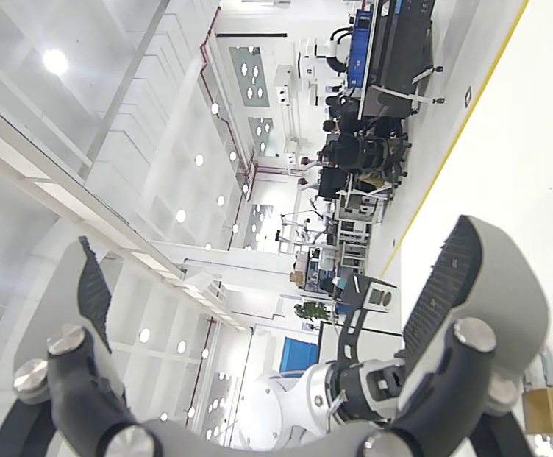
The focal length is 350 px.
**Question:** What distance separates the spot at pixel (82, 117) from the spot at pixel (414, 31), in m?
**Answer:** 3.50 m

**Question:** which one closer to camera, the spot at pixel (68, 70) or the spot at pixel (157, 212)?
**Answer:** the spot at pixel (68, 70)

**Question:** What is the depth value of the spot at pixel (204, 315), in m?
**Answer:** 6.80 m

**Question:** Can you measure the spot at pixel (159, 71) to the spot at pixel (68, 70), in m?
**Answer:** 1.31 m

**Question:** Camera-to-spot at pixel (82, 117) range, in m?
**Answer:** 3.82 m

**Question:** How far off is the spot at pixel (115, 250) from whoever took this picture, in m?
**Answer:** 4.36 m

